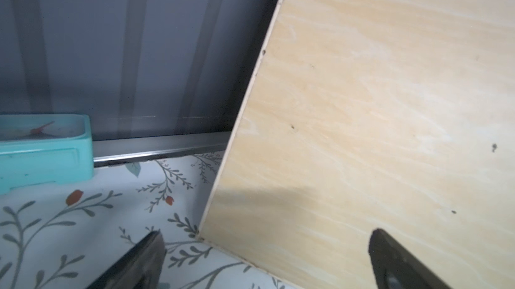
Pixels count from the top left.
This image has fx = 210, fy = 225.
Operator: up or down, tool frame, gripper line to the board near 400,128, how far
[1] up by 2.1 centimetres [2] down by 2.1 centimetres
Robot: 1
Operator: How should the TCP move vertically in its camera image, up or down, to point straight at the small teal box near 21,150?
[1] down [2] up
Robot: 2
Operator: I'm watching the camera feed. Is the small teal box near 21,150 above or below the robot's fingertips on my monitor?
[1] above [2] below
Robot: 1
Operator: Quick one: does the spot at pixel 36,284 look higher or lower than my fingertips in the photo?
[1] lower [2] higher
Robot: 1
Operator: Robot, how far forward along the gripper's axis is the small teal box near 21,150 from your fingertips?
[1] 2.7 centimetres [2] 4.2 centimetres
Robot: 2
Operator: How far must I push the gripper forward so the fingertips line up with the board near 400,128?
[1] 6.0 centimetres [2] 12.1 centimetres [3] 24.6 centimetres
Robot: 1
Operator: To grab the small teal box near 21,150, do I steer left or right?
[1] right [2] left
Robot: 2
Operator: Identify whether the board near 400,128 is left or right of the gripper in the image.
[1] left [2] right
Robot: 2
